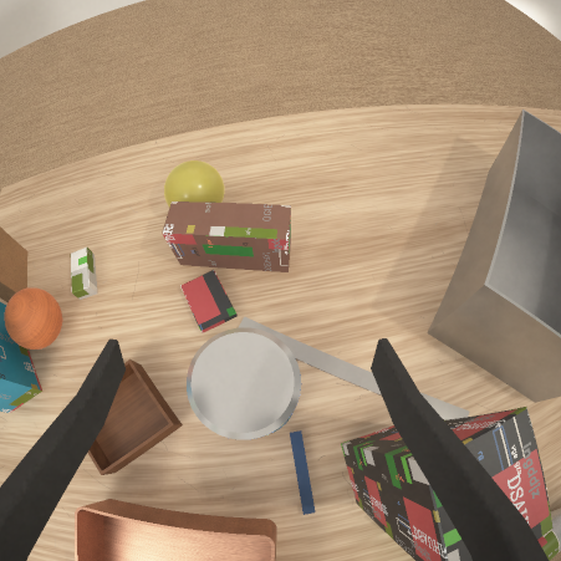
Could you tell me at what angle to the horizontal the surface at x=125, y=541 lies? 0°
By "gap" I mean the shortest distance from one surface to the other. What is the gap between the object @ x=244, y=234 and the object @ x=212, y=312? 0.006m
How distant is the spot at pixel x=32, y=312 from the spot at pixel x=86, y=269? 0.082m
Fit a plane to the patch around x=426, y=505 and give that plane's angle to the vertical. 0°
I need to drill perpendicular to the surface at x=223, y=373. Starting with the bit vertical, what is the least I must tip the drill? 0°
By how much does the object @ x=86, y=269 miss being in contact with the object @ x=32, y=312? 0.019m
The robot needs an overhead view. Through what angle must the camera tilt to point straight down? 25°
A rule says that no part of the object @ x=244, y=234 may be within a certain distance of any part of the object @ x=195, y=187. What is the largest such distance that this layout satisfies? 0.006m
